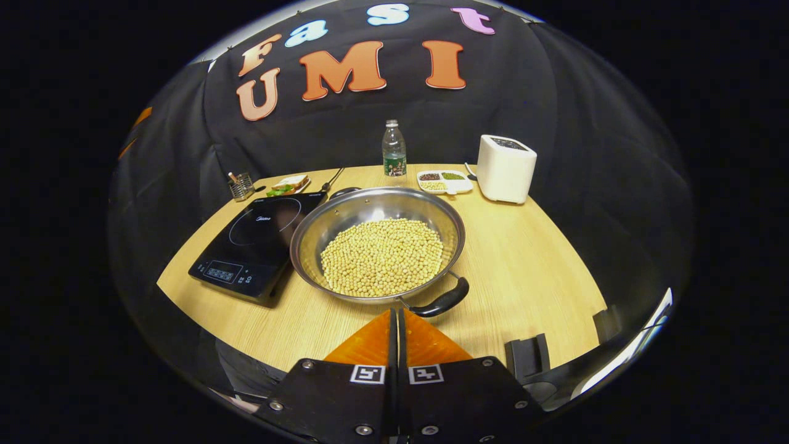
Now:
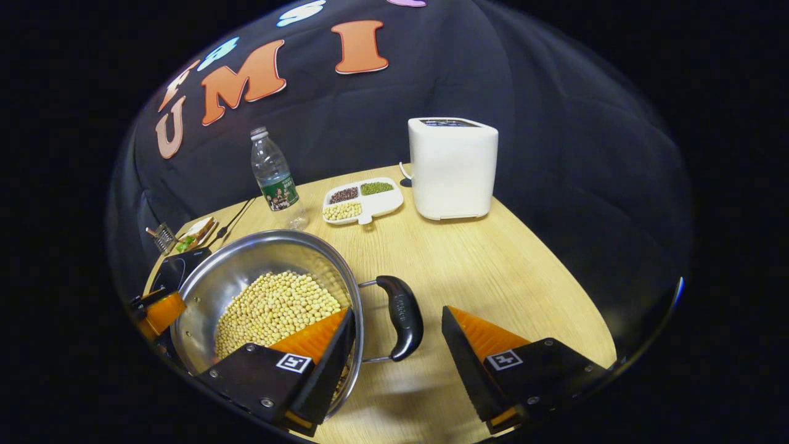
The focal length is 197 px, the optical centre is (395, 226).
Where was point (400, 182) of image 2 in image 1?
[468, 176]
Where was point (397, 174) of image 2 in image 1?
[464, 170]
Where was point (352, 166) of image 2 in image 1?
[429, 159]
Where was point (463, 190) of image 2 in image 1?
[512, 186]
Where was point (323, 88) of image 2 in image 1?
[414, 94]
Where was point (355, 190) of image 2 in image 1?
[437, 175]
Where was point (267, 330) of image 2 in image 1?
[391, 242]
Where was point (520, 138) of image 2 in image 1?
[556, 158]
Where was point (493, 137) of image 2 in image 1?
[534, 158]
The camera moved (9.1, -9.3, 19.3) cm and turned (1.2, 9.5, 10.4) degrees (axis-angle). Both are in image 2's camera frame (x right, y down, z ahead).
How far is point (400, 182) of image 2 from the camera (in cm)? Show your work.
Match in image 1: (468, 176)
Lens distortion: too large to triangulate
Estimated depth ~ 45.8 cm
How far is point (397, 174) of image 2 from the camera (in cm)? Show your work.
Match in image 1: (464, 170)
Lens distortion: too large to triangulate
Estimated depth ~ 51.8 cm
